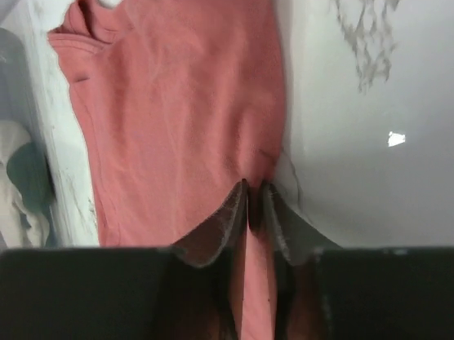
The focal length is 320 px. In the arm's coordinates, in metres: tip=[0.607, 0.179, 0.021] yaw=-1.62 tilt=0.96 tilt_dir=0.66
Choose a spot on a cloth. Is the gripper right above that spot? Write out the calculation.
Cloth: at (173, 71)
Spot straight below the gripper: (255, 189)
Gap right in the picture: about -0.050 m
Gap up in the picture: about 0.056 m
Picture right, in the arm's axes = (cos(yaw), sin(yaw)) = (cos(-1.62), sin(-1.62)) = (-0.049, -0.999)
Picture up, in the arm's axes = (-sin(yaw), cos(yaw)) = (0.999, -0.049)
Move = gap right * picture right + gap up * picture up = -0.050 * (-0.049, -0.999) + 0.056 * (0.999, -0.049) = (0.058, 0.047) m
Goal = tip + move = (0.607, 0.179) + (0.058, 0.047) = (0.665, 0.226) m
Distance to move = sqrt(0.058^2 + 0.047^2) = 0.075 m
Lined up (within 0.02 m)? 0.075 >= 0.02, so no
